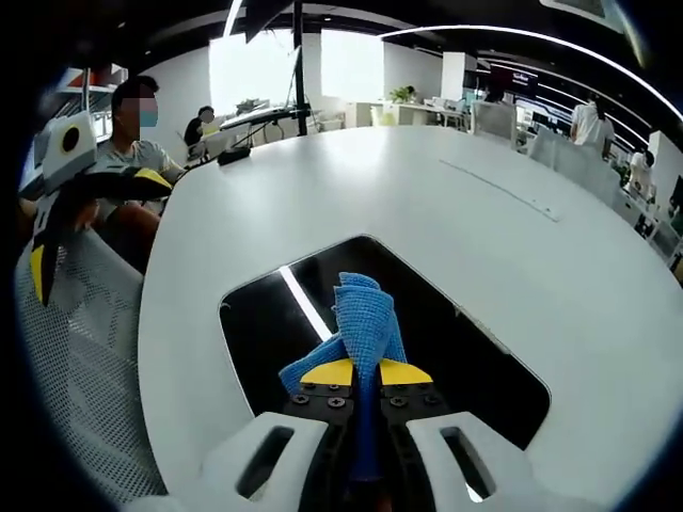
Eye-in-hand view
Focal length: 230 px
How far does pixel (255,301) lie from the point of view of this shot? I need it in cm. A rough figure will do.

approximately 16 centimeters

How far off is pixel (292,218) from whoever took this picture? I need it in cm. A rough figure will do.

approximately 26 centimeters

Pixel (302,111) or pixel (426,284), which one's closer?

pixel (426,284)

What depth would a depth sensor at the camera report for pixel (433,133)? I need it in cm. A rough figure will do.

approximately 76 centimeters

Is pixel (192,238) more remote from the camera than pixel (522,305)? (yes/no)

yes

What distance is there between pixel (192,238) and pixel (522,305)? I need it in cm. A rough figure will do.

approximately 38 centimeters

